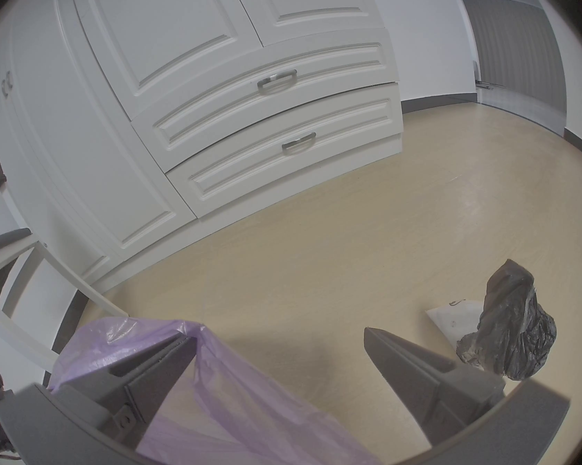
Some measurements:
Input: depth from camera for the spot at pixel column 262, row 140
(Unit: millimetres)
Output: It's 480 mm away.
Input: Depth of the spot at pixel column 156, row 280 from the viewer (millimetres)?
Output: Around 530 mm.
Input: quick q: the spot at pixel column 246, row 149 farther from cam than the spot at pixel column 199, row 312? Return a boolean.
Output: true
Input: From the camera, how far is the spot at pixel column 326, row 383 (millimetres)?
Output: The spot at pixel column 326, row 383 sits about 203 mm away.
